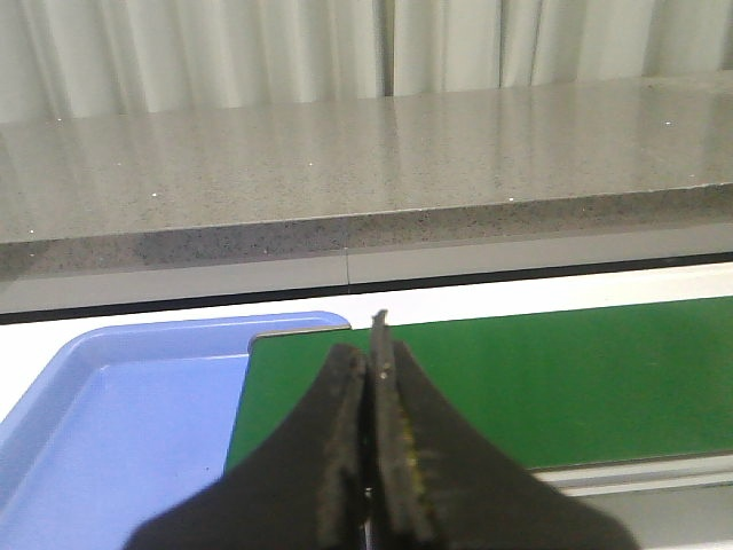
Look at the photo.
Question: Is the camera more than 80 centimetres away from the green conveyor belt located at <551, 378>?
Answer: no

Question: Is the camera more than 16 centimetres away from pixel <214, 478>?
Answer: yes

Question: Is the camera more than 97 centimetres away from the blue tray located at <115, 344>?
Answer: no

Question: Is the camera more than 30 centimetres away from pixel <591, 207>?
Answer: yes

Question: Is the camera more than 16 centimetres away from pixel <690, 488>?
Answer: yes

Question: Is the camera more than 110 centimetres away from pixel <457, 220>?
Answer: no

